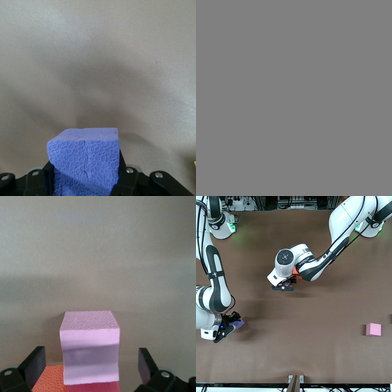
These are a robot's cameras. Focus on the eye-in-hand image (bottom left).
By how much, and which way, is the orange block at [48, 382] off to the side of the gripper?
Left: 2.2 inches
Gripper needs to face the pale pink block at [89, 345]. What's the shift across and up/down?
Left: 0.1 inches, up: 0.5 inches
For the orange block at [48, 382], give the up-or-down offset from the gripper's boresight in the wrist image.
Down: 1.8 inches
Find the distance between the pale pink block at [89, 345] and the camera.
6.2 inches
